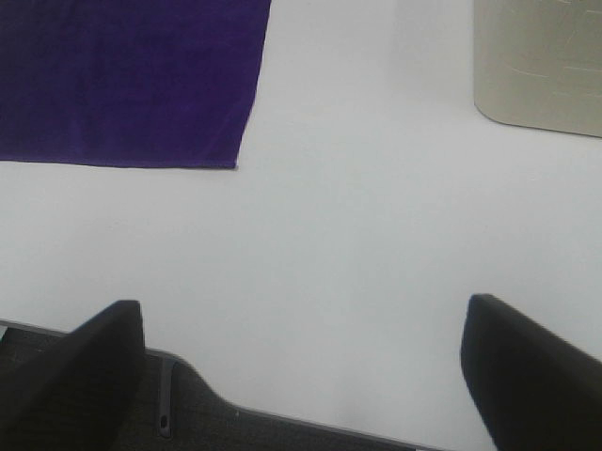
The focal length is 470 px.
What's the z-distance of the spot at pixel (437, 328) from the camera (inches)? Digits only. 13.8
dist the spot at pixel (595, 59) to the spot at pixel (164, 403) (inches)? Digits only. 40.4
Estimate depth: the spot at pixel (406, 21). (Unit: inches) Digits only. 21.2
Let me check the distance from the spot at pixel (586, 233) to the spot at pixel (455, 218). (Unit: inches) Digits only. 4.1
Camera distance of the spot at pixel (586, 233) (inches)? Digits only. 15.4
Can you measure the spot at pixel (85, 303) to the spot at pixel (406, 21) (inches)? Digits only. 17.3
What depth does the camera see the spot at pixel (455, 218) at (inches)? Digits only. 15.7
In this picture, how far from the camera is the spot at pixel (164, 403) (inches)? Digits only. 41.4
